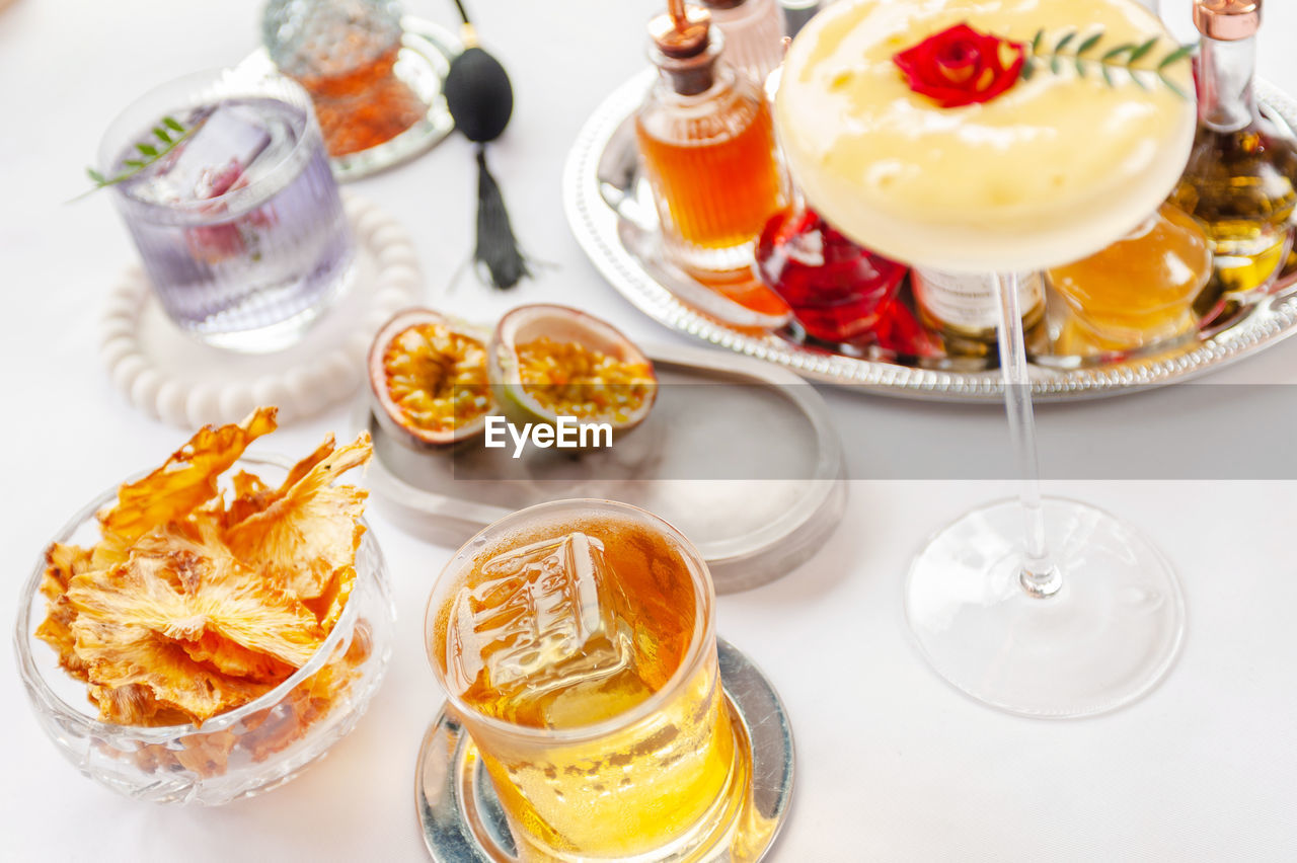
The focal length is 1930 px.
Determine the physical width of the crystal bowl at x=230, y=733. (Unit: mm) About 100 mm
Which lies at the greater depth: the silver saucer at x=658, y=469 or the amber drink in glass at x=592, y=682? The silver saucer
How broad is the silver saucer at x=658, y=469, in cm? About 8.4 cm
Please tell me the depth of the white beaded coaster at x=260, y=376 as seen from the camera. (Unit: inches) About 27.7 in
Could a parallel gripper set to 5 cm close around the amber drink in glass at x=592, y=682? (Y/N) N
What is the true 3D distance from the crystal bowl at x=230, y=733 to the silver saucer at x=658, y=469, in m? About 0.172 m
